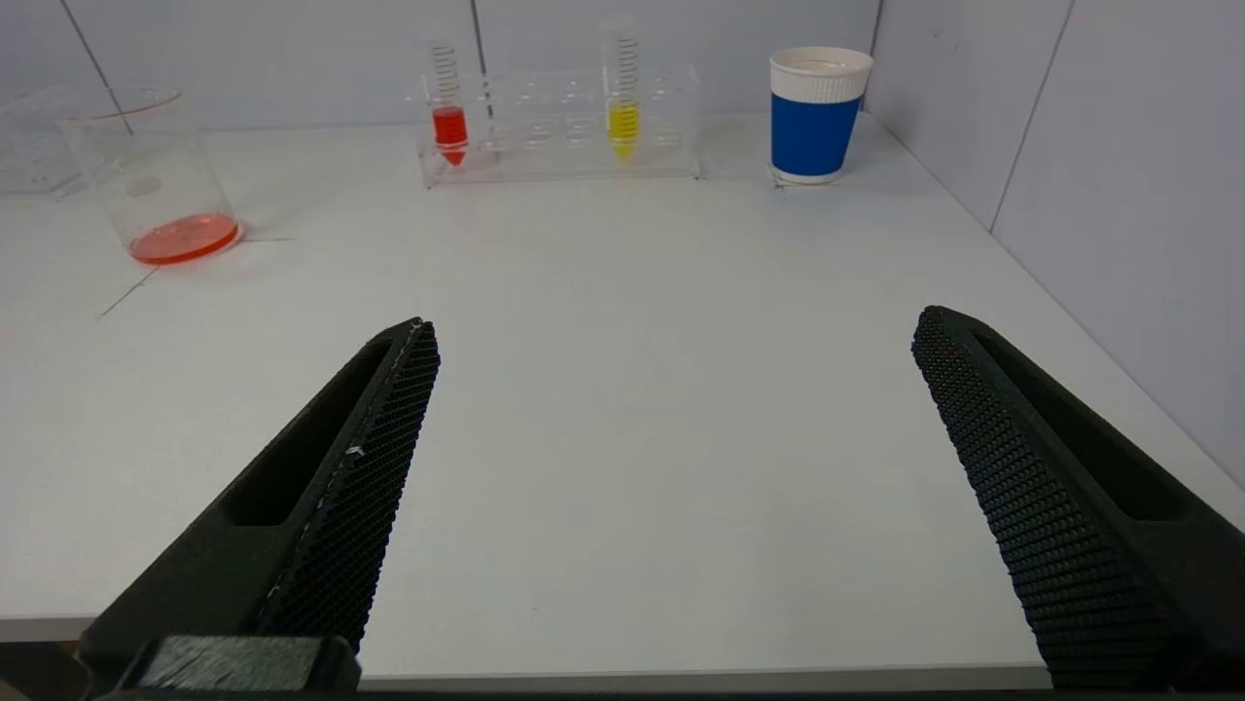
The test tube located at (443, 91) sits twenty inches from the camera.
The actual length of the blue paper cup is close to four inches.
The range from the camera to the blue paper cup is eighteen inches.
